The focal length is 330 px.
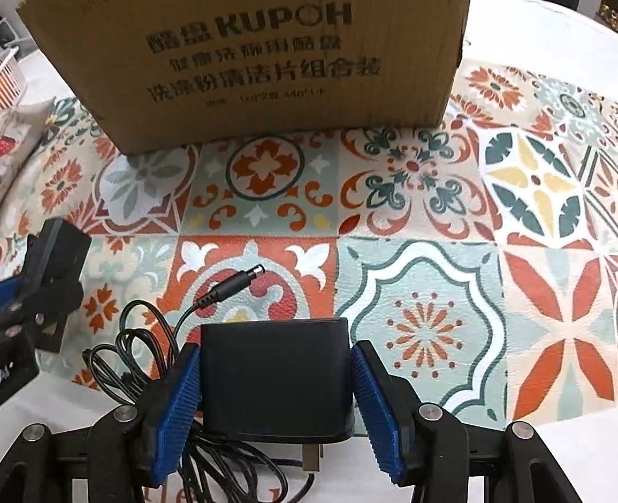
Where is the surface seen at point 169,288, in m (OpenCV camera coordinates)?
(-0.077, 0.020, 0.171)

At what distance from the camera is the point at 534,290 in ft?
0.499

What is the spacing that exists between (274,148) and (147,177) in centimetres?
9.2

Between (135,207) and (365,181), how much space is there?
0.149 metres

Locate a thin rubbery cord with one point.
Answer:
(212, 474)

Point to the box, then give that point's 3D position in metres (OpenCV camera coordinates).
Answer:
(260, 40), at (-0.021, -0.106, 0.140)

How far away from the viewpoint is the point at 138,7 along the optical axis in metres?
0.109

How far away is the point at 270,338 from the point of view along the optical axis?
0.110 metres

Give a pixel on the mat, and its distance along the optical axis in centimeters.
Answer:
[432, 270], 16.3 centimeters

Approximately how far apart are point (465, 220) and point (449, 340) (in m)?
0.069

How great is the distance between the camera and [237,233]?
182mm

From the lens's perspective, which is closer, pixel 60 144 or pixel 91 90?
pixel 91 90

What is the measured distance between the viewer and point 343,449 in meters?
0.131

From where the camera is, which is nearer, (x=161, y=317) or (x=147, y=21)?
(x=147, y=21)

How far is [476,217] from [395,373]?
0.326 ft

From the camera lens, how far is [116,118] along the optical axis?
0.178 m

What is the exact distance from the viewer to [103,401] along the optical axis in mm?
145

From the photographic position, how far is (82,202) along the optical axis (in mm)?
206

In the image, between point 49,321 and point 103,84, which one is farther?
point 103,84

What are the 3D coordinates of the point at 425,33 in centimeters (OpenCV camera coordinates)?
(6.1, -10.9, 13.3)
